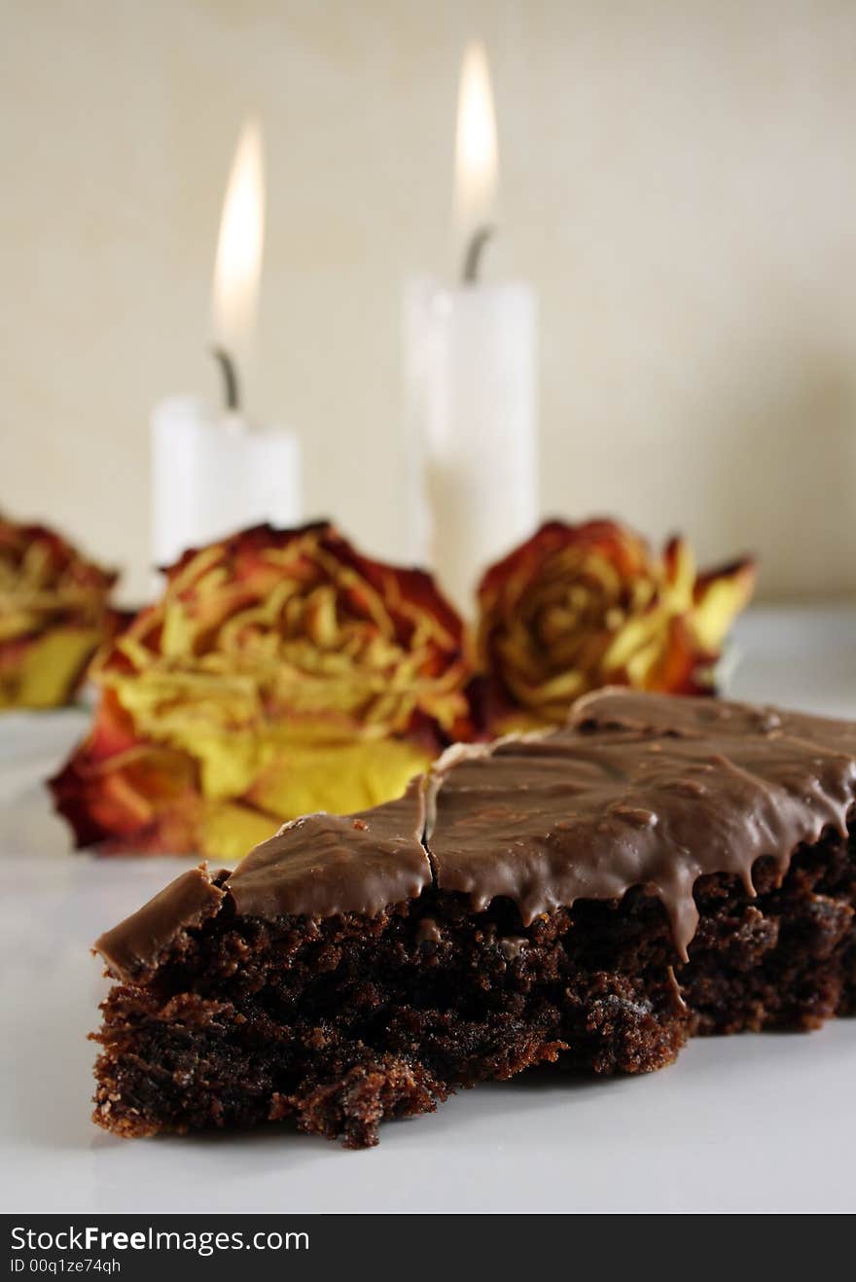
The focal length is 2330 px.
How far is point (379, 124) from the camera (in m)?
0.470
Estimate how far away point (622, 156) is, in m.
0.475
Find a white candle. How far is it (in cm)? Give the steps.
Pixel: (469, 385)
Opposite edges: (465, 612), (477, 47)
Size in the image = √((477 − 465)² + (612 − 47)²) = 565 px
Real size ≈ 8.8 cm
Distance = focal length × real size ÷ size in the image = 2330 × 8.8 ÷ 565 = 36.3 cm
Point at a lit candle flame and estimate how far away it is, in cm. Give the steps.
Pixel: (241, 248)
Opposite edges: (231, 355), (251, 117)
Size in the image = √((251 − 231)² + (355 − 117)²) = 239 px
Real size ≈ 3.6 cm
Distance = focal length × real size ÷ size in the image = 2330 × 3.6 ÷ 239 = 35.1 cm
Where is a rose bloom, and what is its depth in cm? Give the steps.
Pixel: (267, 697)
Opposite edges: (59, 801), (447, 605)
Size in the image = √((447 − 59)² + (801 − 605)²) = 435 px
Real size ≈ 5.5 cm
Distance = focal length × real size ÷ size in the image = 2330 × 5.5 ÷ 435 = 29.5 cm
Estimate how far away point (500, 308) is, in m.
0.360
